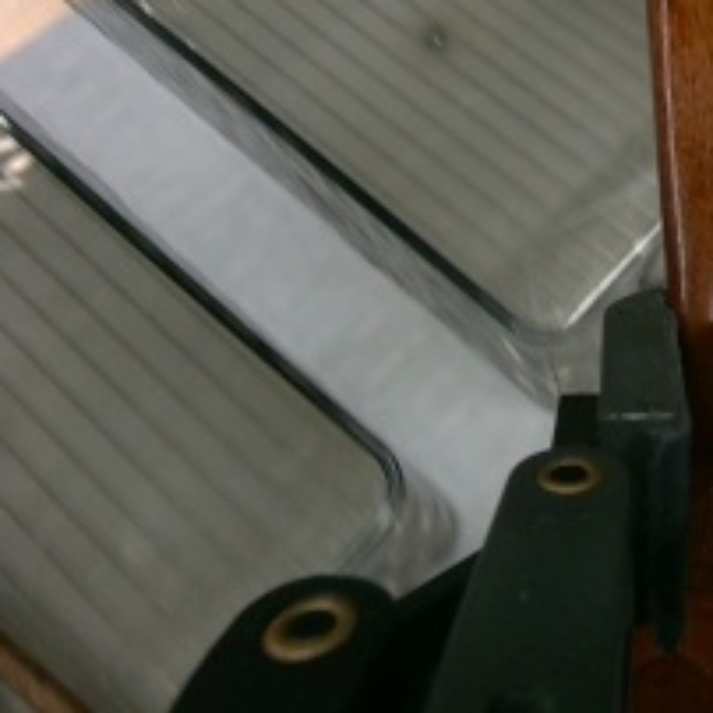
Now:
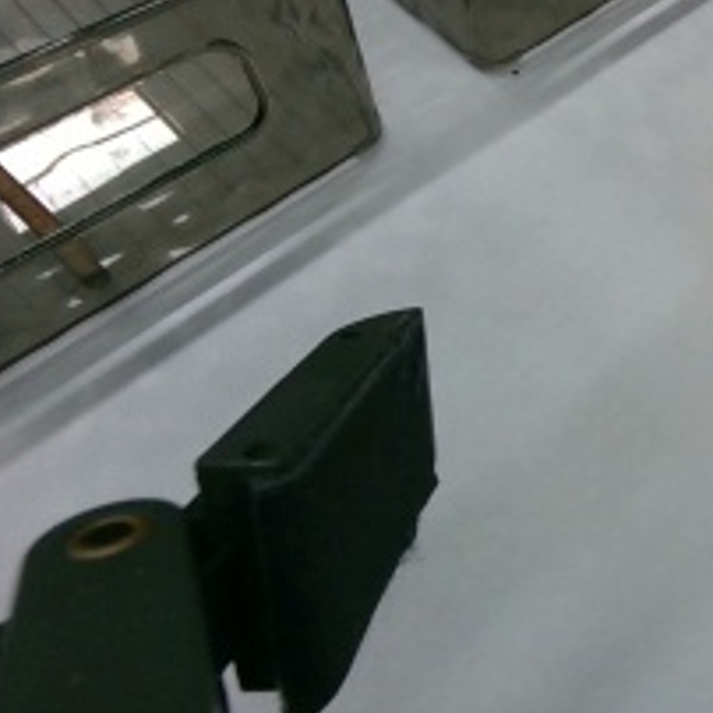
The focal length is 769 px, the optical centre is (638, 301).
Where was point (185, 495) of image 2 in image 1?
out of view
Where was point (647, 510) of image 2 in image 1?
out of view
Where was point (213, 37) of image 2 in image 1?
hidden
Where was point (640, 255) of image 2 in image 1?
out of view
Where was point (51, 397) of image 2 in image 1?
out of view
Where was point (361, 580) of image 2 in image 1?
on the gripper
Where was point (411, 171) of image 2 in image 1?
hidden
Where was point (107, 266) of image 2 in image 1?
out of view
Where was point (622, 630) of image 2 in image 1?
out of view
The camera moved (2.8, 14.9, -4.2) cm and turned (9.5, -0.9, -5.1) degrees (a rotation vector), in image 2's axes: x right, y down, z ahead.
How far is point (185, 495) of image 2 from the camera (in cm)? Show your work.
Same point in image 1: out of view, so can't triangulate
Depth by eye ≈ 18.8 cm
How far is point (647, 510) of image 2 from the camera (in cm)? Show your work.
Same point in image 1: out of view, so can't triangulate
Depth by eye ≈ 19.5 cm
